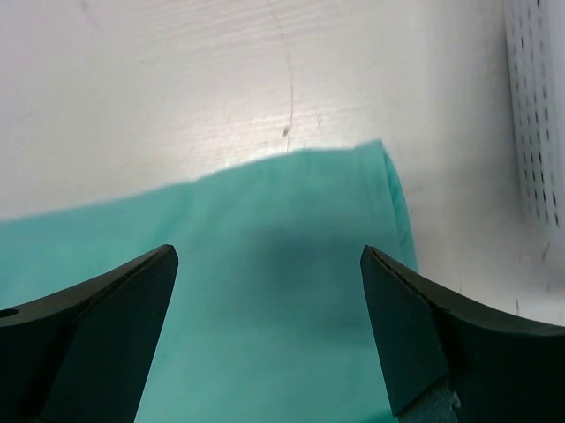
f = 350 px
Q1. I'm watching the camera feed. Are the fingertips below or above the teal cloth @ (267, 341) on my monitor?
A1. above

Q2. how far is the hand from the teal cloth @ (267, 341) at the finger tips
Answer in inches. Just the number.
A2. 5

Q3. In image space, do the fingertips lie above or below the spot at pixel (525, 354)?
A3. above

